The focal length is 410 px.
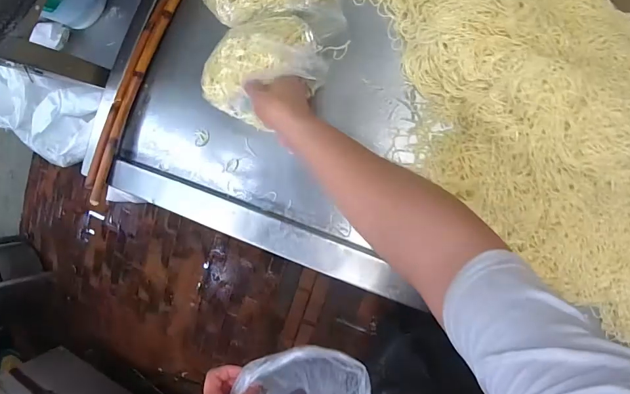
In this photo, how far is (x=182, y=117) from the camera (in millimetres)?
695

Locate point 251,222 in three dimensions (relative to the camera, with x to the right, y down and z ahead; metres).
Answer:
(-0.101, 0.040, 0.643)

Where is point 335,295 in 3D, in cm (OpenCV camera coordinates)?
(7.1, 35.3, 143.2)

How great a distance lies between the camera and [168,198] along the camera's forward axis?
67.2cm

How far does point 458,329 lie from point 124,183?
61.9cm

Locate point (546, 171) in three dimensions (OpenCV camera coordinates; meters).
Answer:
(0.310, -0.045, 0.485)

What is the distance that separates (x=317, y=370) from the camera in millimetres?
464

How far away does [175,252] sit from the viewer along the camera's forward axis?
1591 millimetres

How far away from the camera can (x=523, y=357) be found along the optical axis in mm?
214

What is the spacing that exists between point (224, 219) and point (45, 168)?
1627 mm

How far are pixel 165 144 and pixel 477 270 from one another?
58.4cm

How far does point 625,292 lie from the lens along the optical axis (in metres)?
0.487

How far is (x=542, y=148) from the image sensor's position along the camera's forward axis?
0.474 metres

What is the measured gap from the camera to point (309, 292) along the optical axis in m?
1.480

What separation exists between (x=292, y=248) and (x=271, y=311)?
3.157 feet

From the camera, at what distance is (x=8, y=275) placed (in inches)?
72.83
